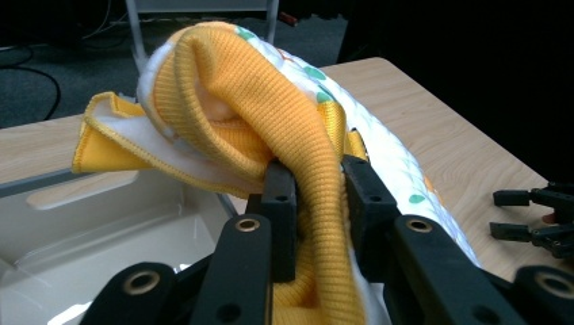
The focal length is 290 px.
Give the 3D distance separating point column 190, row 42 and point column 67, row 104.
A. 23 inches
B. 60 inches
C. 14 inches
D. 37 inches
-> B
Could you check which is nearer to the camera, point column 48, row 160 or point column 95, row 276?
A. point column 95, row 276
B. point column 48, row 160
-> A
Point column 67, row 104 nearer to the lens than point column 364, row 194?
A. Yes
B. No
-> B
